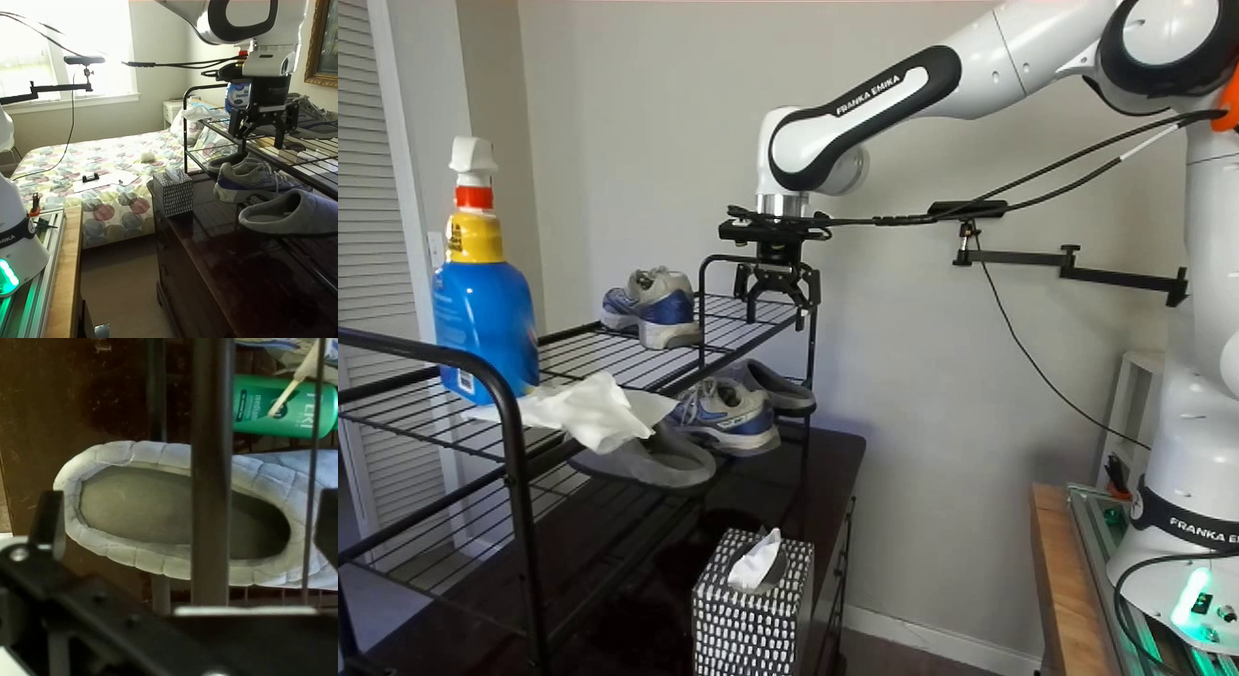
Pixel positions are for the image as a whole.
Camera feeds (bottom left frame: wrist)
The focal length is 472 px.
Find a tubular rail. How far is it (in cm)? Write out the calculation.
Location: (213, 374)
Endpoints: (192, 409), (230, 409)
Size in the image = 230 - 192 = 38 px
Physical size ≈ 1.3 cm
Depth = focal length × physical size / size in the image = 472 × 1.3 / 38 = 16.1 cm
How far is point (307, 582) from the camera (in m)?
0.275
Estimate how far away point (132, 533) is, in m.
0.318
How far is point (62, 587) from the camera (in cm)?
9.5
